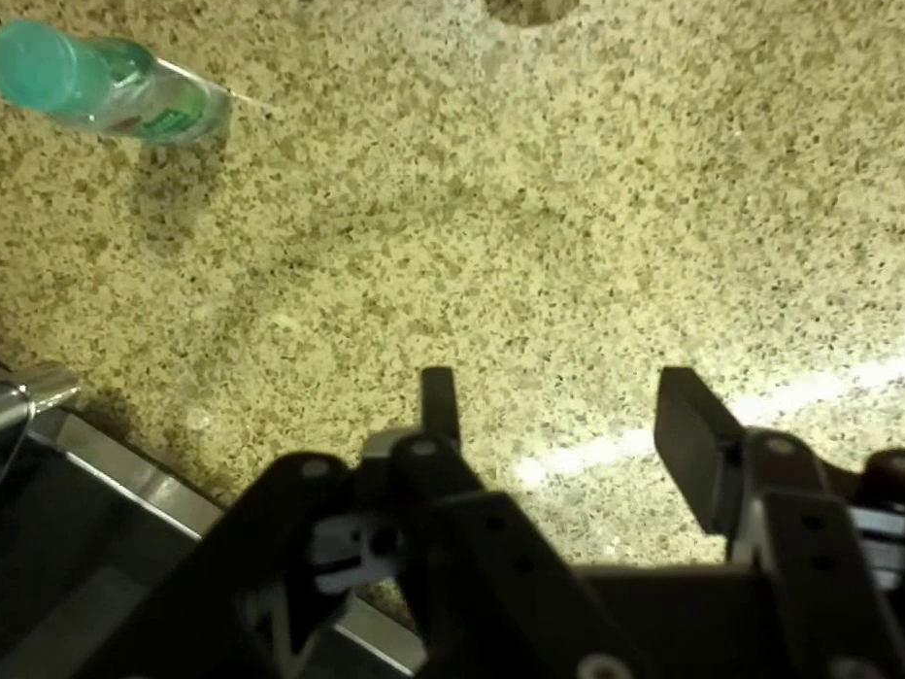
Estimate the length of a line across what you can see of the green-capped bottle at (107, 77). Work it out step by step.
Real size ≈ 2.9 cm
Edges: (97, 131), (116, 38)
Size in pixels = √((116 − 97)² + (131 − 38)²) = 95 px
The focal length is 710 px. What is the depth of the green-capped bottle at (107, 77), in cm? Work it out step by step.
Depth = focal length × real size ÷ size in pixels = 710 × 2.9 ÷ 95 = 21.7 cm
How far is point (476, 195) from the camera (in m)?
0.304
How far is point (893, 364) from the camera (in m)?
0.307
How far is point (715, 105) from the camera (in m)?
0.291
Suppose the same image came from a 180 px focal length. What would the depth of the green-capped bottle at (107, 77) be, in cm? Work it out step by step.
Depth = focal length × real size ÷ size in pixels = 180 × 2.9 ÷ 95 = 5.5 cm
